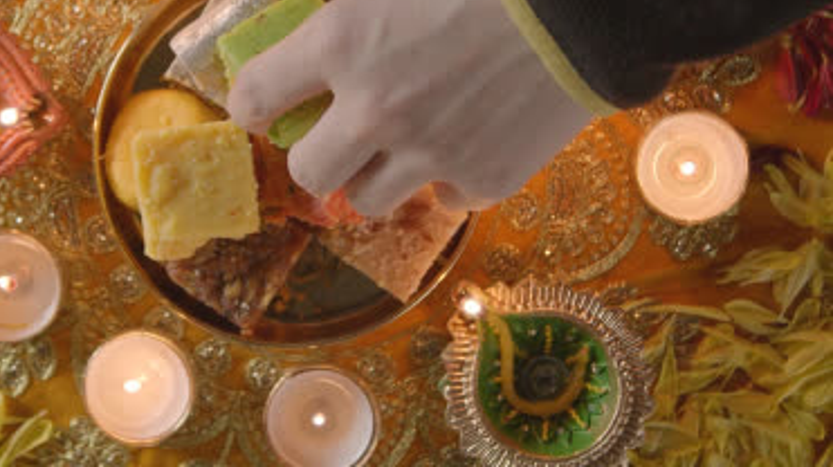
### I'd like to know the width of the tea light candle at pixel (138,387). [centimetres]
around 4.0cm

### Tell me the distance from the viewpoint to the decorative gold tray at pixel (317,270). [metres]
around 0.359m

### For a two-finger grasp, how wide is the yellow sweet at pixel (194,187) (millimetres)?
around 43mm

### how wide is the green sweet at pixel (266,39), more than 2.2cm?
yes

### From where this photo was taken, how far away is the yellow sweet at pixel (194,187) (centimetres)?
around 32.8cm

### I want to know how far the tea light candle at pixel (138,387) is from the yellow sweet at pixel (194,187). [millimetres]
around 85mm

